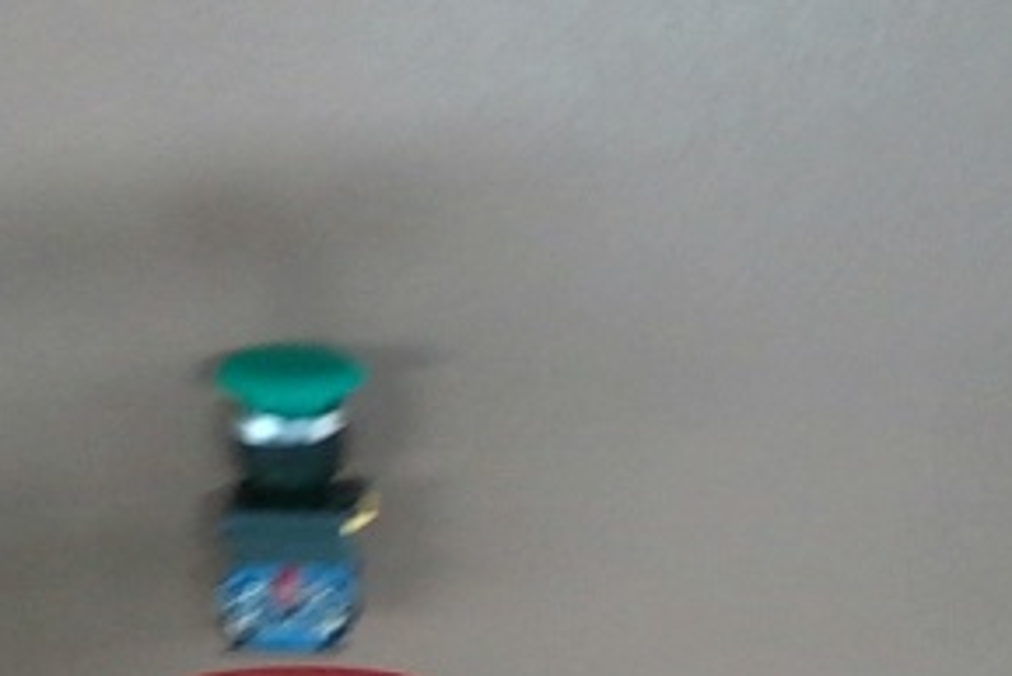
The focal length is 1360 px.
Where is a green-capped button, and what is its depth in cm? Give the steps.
Location: (299, 380)
Edges: (218, 380), (362, 380)
Span in pixels = 362 - 218 = 144 px
Real span ≈ 3.7 cm
Distance = focal length · real span / span in pixels = 1360 · 3.7 / 144 = 34.9 cm
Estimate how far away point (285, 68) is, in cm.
35.7
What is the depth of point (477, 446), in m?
0.38
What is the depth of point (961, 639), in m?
0.39
